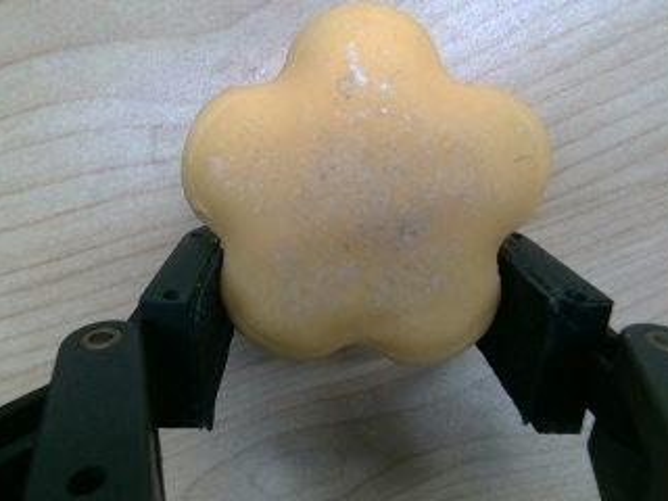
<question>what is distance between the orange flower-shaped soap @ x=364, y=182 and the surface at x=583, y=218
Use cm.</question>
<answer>6.2 cm</answer>
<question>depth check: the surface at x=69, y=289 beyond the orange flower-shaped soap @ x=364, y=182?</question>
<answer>Yes</answer>
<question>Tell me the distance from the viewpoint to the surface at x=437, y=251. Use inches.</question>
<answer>3.0 in</answer>
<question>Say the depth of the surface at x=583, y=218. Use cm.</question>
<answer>10.7 cm</answer>
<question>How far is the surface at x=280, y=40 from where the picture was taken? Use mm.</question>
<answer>101 mm</answer>
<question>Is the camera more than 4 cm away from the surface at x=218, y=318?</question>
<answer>Yes</answer>
